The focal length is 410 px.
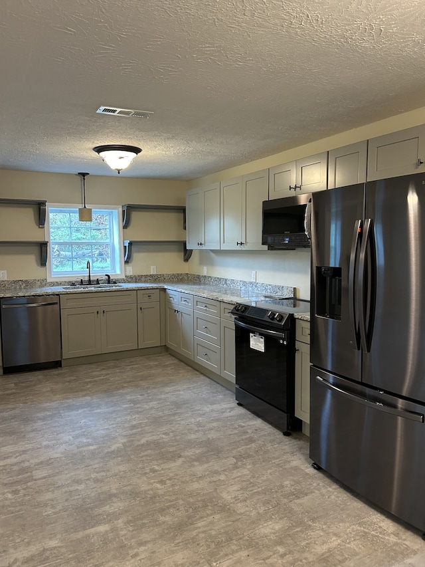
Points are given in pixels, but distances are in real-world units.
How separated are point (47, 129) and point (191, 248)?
256cm

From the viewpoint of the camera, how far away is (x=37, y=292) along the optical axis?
4656mm

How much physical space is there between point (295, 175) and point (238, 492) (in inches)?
94.0

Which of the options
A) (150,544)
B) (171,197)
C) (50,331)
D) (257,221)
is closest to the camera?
(150,544)

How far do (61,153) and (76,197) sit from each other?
4.42ft

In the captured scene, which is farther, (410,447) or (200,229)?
(200,229)

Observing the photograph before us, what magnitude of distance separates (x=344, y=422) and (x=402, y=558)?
0.69 m

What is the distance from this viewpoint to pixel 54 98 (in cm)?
246

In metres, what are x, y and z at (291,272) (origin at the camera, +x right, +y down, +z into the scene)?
(0.76, -0.11, 4.02)

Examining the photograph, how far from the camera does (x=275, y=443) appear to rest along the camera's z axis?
3.05m

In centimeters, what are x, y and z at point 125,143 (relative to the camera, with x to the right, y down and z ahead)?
(-76, -121, 358)

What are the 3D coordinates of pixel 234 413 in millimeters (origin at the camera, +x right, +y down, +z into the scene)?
(192, 1125, 3582)

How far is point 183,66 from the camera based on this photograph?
2031mm

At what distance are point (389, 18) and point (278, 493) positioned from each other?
7.98 feet

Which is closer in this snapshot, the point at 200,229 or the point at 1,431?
the point at 1,431

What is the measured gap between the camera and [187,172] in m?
5.20

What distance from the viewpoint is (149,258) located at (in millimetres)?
5918

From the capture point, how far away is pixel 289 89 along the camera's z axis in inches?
93.3

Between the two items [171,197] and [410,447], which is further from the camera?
[171,197]

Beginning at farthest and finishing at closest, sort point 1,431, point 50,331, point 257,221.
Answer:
point 50,331, point 257,221, point 1,431

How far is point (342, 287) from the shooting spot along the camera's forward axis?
7.85ft

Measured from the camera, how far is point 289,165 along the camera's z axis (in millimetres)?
3465

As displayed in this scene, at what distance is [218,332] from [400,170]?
7.38ft
